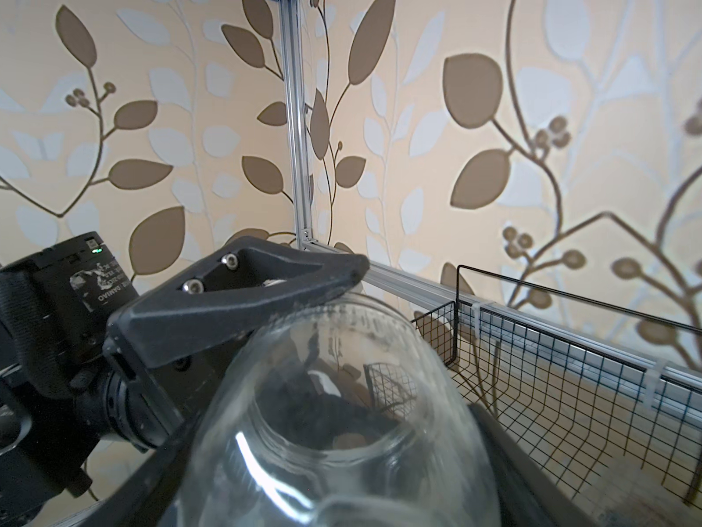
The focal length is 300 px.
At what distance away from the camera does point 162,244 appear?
62.3 cm

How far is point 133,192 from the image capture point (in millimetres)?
574

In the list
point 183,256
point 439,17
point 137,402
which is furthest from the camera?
point 183,256

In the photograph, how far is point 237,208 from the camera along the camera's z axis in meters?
0.700

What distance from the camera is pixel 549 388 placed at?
1.121ft

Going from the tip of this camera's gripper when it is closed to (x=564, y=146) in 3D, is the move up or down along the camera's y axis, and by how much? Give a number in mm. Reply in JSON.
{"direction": "up", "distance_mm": 157}

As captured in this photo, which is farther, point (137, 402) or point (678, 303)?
point (678, 303)

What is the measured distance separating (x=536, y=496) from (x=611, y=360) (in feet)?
0.944

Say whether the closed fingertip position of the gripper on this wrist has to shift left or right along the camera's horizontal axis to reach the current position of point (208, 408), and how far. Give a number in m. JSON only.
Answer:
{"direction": "left", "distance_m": 0.032}

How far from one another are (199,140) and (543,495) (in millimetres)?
739

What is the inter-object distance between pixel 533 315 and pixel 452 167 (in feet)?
0.654

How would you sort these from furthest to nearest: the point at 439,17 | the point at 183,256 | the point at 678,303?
the point at 183,256, the point at 439,17, the point at 678,303

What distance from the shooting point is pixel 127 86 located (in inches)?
21.17

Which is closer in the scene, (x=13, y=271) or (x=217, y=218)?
(x=13, y=271)

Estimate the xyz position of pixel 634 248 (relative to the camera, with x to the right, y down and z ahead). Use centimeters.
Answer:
(24.6, -1.3, 27.6)

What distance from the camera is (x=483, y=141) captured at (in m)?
0.369

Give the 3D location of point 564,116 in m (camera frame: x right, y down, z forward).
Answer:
(0.207, -0.134, 0.301)

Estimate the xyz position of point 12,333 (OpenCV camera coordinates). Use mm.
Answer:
(-174, 34, 140)

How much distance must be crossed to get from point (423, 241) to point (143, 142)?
58.0cm

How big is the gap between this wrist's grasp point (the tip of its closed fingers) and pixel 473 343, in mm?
361

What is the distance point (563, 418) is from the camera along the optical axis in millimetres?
338

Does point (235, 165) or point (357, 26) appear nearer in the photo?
point (357, 26)

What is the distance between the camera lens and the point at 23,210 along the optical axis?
48.6cm

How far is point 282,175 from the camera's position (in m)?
0.751

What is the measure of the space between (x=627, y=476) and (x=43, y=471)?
40.2 cm

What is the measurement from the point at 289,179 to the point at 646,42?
652mm

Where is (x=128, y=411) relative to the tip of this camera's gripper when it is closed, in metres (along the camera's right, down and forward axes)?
(-0.109, 0.022, 0.050)
